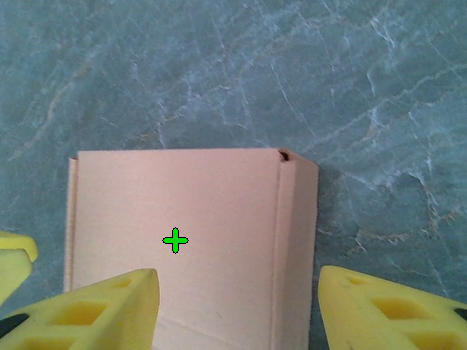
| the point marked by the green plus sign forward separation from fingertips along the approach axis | 4.2 cm |
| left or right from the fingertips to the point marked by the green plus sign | Left |
